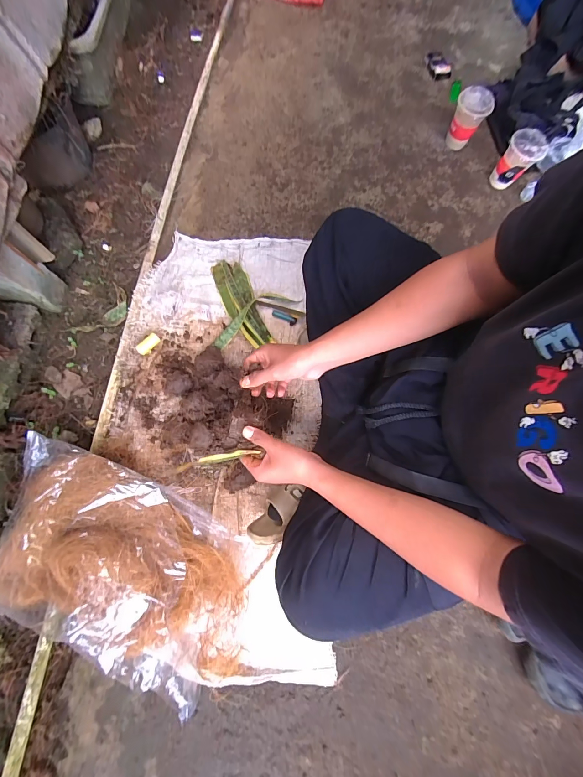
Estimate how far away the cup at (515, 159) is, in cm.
84.0
